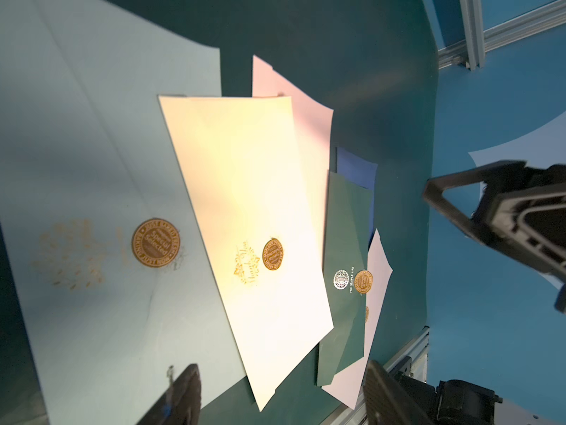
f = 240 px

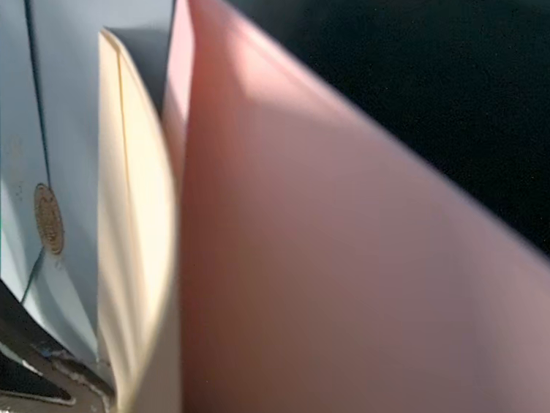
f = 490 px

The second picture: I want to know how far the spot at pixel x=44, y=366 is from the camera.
14.1 cm
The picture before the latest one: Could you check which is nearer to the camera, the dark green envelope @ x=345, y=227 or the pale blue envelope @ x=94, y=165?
the pale blue envelope
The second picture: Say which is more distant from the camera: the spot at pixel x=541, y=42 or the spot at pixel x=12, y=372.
the spot at pixel x=12, y=372
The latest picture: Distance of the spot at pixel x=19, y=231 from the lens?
20.1 cm
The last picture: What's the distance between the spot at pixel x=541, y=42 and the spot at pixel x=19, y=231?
20.1 cm
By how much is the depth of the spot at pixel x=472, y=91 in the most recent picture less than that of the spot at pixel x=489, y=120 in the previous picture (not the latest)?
52.5 cm
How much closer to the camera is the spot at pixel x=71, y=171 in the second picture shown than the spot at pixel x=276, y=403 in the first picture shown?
5.2 cm
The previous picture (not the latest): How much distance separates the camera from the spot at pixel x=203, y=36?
15.5 cm
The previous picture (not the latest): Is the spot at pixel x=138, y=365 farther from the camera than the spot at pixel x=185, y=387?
yes
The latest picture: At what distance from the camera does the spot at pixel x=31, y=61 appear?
15.2 cm
